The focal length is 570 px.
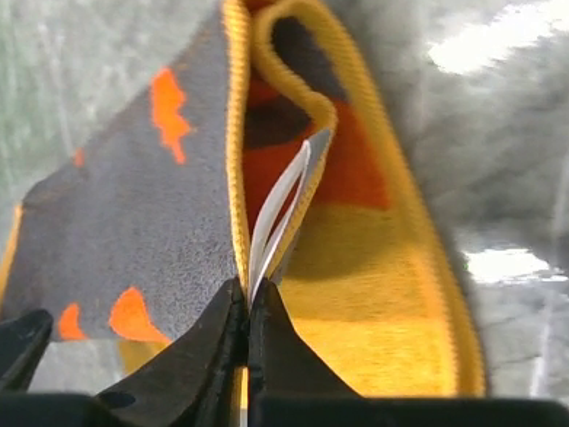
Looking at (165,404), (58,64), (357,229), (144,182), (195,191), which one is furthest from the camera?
(58,64)

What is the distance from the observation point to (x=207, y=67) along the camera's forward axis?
0.199 m

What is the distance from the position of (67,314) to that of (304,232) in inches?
6.87

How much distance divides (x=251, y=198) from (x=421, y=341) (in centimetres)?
6.7

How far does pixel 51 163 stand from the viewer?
0.375 meters

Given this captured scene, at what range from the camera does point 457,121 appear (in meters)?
0.148

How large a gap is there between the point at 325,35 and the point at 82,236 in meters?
0.189

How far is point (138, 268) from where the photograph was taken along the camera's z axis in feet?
0.822

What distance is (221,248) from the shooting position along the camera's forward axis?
195mm

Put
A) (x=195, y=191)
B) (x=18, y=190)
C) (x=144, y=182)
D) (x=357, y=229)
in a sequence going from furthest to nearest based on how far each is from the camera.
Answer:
(x=18, y=190)
(x=144, y=182)
(x=195, y=191)
(x=357, y=229)

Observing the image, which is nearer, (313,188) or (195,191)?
(313,188)

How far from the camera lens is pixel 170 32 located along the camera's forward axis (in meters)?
0.231

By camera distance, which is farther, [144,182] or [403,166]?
[144,182]

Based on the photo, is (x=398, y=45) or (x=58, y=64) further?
(x=58, y=64)

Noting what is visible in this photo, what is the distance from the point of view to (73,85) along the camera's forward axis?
31.4 centimetres

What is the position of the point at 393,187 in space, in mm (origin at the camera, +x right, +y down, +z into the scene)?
(31, -7, 164)

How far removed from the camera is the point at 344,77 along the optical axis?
0.164m

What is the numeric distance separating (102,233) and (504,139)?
20.1cm

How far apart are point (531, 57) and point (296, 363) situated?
0.291 feet

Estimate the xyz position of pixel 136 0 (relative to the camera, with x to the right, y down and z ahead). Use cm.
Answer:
(-6.4, -9.1, 24.4)

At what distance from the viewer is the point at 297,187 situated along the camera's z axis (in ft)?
0.516

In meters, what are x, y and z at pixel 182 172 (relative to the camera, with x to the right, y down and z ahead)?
(-0.039, -0.015, 0.218)

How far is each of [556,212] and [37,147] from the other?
345 millimetres
